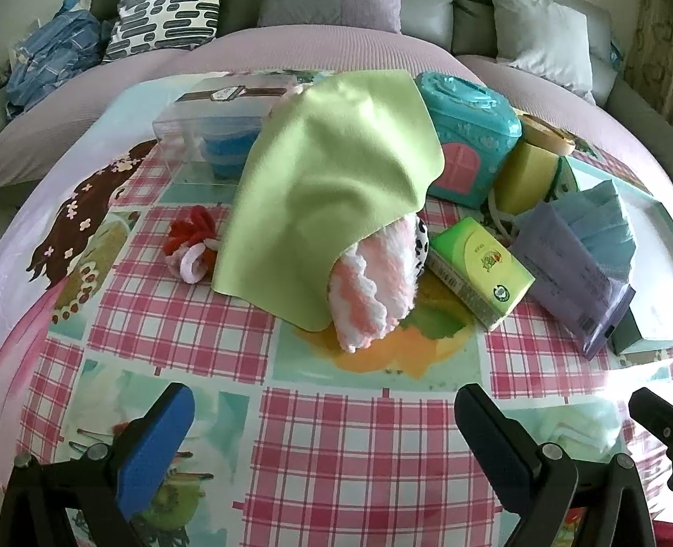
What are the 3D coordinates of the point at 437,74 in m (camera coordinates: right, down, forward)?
(0.081, -0.159, 0.199)

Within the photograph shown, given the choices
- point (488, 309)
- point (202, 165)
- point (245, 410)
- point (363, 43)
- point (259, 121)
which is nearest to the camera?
point (245, 410)

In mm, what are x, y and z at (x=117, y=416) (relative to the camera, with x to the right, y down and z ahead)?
(-119, 75, 122)

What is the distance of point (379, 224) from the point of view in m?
0.139

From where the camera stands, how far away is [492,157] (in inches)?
7.31

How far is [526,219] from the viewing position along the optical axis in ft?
0.628

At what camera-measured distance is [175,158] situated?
216 millimetres

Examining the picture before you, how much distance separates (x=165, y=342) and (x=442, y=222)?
0.204 m

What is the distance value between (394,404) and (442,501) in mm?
56

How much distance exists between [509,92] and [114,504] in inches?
31.88

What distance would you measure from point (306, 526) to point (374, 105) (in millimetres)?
212

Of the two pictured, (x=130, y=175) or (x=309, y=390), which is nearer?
(x=309, y=390)

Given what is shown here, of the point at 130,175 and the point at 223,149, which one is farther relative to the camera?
the point at 130,175

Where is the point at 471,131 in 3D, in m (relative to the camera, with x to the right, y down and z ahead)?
(0.089, -0.095, 0.175)

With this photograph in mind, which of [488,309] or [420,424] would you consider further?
[488,309]

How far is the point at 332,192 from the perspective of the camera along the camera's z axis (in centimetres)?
15.2

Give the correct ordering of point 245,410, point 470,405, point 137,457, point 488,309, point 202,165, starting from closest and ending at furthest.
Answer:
1. point 137,457
2. point 470,405
3. point 245,410
4. point 488,309
5. point 202,165

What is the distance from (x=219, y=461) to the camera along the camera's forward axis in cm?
11.7

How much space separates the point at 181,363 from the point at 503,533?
0.644 ft

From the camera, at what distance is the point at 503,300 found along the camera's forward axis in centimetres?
15.6

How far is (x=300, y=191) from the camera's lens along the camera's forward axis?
0.158m

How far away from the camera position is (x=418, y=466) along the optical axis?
12.1 cm

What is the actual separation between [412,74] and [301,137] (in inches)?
17.21
